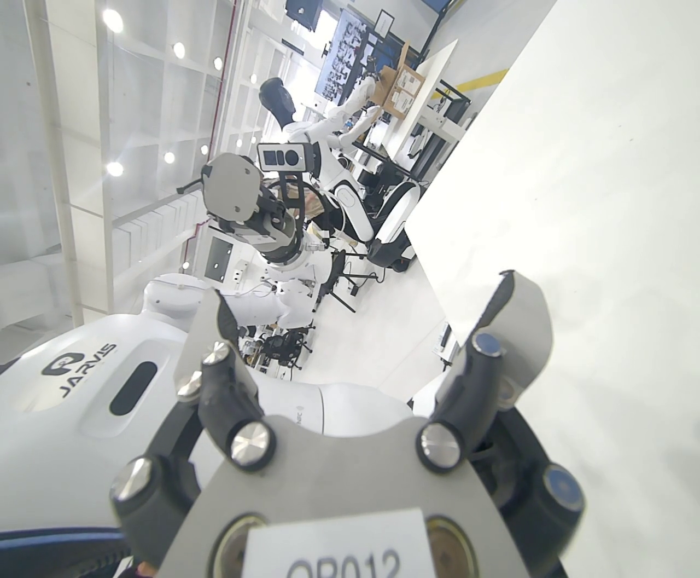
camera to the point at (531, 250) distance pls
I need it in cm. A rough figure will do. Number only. 29
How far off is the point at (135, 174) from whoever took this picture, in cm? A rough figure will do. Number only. 398
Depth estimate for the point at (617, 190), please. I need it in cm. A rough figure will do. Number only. 23
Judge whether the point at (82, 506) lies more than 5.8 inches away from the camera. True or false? True.
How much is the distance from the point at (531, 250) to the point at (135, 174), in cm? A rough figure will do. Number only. 554
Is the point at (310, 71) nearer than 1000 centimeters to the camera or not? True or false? True.
